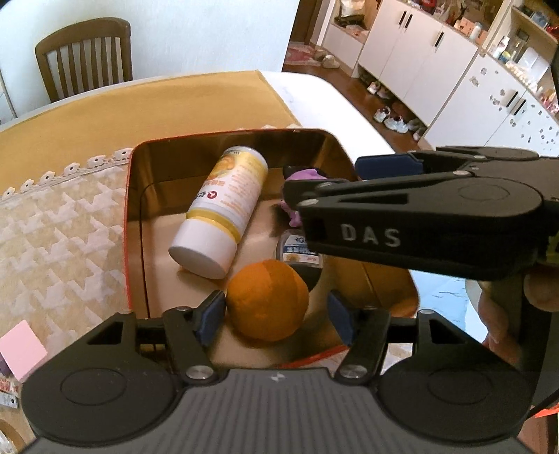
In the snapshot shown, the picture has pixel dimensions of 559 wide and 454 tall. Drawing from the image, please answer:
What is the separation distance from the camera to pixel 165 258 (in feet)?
0.67

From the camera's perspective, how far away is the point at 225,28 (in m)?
0.81

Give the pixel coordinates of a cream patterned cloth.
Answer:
[52, 224]

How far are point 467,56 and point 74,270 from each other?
6.829 feet

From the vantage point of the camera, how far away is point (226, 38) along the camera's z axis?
859 mm

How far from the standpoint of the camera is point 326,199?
102mm

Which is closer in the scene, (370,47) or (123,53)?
(123,53)

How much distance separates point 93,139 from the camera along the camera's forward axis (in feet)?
0.82

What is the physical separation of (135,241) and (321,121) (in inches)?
11.70

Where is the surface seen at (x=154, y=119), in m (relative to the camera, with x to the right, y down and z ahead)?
(-0.156, -0.144, 0.285)

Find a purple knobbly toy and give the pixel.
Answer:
(307,175)

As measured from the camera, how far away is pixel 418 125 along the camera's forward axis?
1.74 metres

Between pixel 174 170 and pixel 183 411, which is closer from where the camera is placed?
pixel 183 411

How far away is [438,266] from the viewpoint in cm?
6.5

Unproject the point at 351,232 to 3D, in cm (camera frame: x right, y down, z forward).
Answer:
(2.6, 0.0, 8.9)

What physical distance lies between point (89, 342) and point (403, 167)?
0.629ft

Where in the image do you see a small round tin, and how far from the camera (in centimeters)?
(297, 248), 20.5 centimeters

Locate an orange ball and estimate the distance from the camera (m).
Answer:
(267, 300), 0.148 m

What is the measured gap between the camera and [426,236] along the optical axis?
6.5 cm

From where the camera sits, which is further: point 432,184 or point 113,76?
point 113,76

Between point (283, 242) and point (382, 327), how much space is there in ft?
0.43
